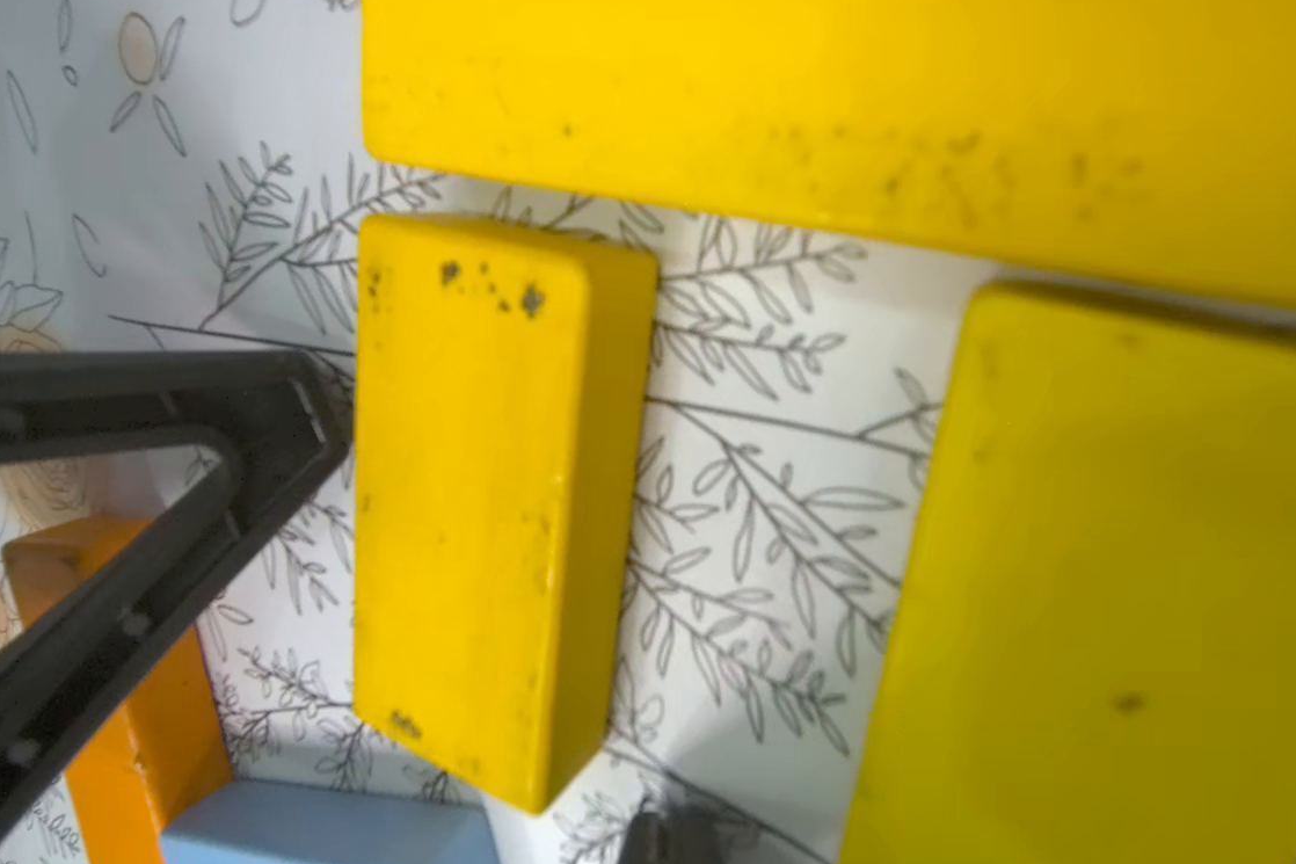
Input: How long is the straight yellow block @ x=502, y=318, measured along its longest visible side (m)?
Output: 0.060 metres
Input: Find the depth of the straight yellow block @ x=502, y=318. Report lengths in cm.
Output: 7.8 centimetres
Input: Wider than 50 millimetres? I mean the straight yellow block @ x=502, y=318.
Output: nope
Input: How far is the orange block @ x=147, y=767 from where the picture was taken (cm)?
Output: 13.0 centimetres
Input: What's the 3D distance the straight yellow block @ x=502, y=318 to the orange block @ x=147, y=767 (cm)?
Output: 10.9 centimetres
